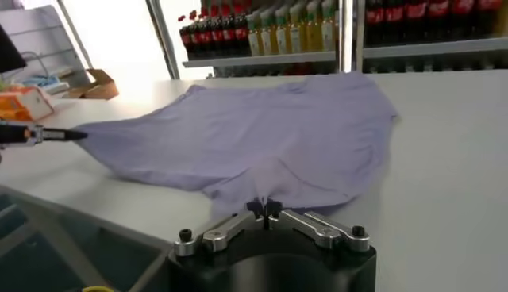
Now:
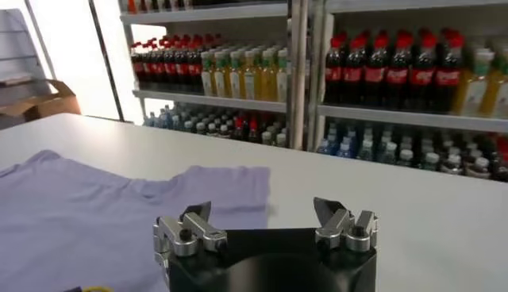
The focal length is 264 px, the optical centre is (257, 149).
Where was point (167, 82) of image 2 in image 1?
[215, 49]
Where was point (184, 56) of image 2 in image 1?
[230, 22]
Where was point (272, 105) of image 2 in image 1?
[319, 54]
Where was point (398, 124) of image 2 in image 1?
[437, 58]
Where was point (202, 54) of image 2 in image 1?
[247, 17]
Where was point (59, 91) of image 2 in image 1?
[97, 79]
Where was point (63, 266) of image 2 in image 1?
[249, 148]
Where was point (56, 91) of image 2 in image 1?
[95, 80]
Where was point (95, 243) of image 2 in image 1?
[260, 137]
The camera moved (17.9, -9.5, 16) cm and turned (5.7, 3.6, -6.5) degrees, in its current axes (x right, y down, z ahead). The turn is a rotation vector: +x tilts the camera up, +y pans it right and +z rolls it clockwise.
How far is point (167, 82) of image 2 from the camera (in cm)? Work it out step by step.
Same point in image 1: (215, 49)
Lens distortion: small
Corrected for the turn = (215, 49) rotated by (-5.7, -3.6, 6.5) degrees = (209, 72)
Parallax in x = 209 - 167 = 42 px
Pixels from centre = 209 - 257 = -48 px
Depth = (focal length * move right - pixels from centre * move ahead) / parallax = (264 * 17.9 - (-48) * 16) / 42 = (4725.6 - (-768)) / 42 = 5493.6 / 42 = 130.8 cm
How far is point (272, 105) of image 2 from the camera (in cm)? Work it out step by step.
Same point in image 1: (319, 54)
Lens distortion: small
Corrected for the turn = (319, 54) rotated by (-5.7, -3.6, 6.5) degrees = (309, 90)
Parallax in x = 309 - 272 = 37 px
Pixels from centre = 309 - 257 = 52 px
Depth = (focal length * move right - pixels from centre * move ahead) / parallax = (264 * 17.9 - 52 * 16) / 37 = (4725.6 - 832) / 37 = 3893.6 / 37 = 105.2 cm
